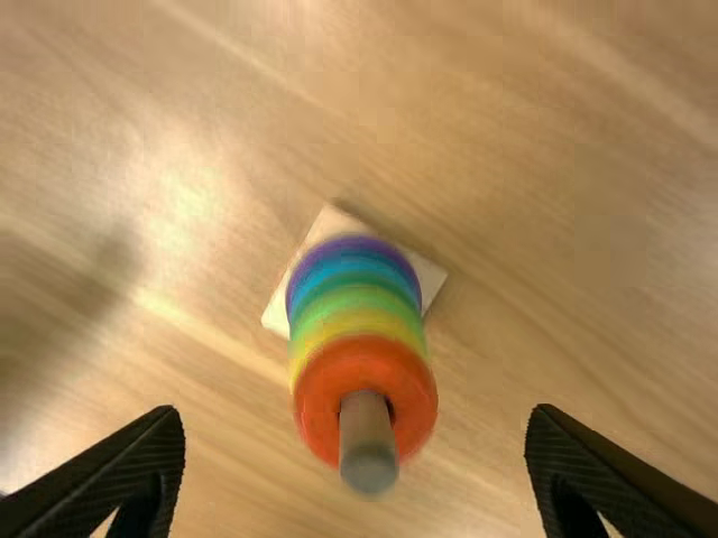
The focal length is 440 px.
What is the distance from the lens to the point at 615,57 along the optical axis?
0.26 m

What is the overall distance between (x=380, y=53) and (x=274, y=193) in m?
0.10

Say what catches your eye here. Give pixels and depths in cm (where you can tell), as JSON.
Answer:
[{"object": "orange ring", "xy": [325, 387]}, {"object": "wooden peg", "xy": [367, 432], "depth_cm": 11.0}, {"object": "purple ring", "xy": [365, 243]}]

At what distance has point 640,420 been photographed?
301mm

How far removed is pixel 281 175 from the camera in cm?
26.8

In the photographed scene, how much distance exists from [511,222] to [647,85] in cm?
11.4

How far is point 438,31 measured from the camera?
25.4 cm

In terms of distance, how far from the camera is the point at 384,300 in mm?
165

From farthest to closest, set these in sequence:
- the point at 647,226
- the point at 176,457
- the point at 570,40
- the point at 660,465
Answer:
the point at 660,465, the point at 647,226, the point at 570,40, the point at 176,457

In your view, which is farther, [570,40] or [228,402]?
[228,402]

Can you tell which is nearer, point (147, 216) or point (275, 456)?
point (147, 216)

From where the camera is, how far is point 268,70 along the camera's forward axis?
25.7 centimetres

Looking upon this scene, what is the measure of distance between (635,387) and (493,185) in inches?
6.81

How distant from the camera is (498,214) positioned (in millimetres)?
274

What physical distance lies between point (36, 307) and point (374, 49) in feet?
0.88

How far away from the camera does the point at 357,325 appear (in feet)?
0.48

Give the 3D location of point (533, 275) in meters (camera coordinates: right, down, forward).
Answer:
(0.117, 0.003, 0.281)

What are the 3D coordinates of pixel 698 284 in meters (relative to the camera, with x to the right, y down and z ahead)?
(0.228, 0.009, 0.283)
